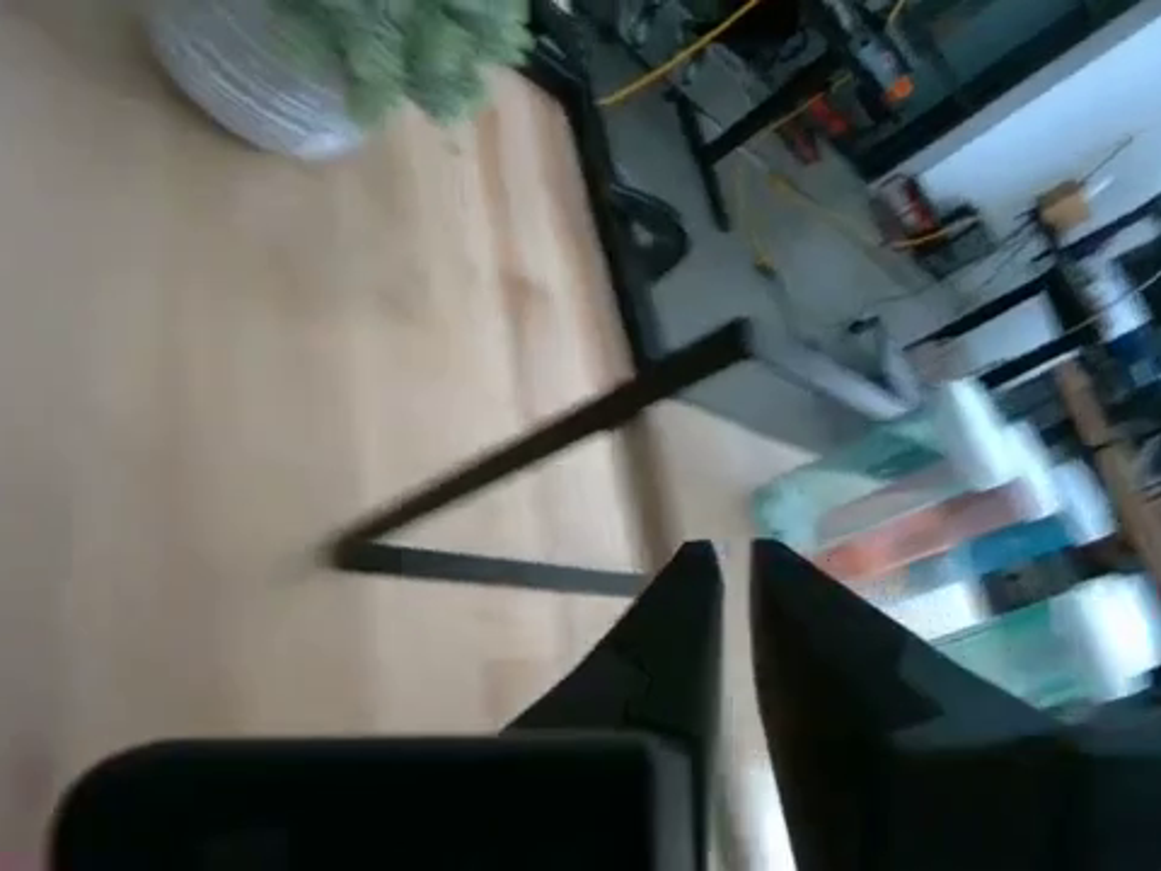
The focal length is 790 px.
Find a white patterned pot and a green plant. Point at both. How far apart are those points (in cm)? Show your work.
White patterned pot: at (235, 73), depth ≈ 28.8 cm
Green plant: at (407, 49), depth ≈ 28.0 cm
Difference across the image ≈ 6.7 cm
Depth difference = 28.8 − 28.0 = 0.8 cm
Straight-line distance = √(difference across the image² + depth difference²) = √(6.7² + 0.8²) = 6.7 cm
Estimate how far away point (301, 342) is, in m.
0.30
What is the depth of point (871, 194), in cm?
533.4
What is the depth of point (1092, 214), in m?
3.33
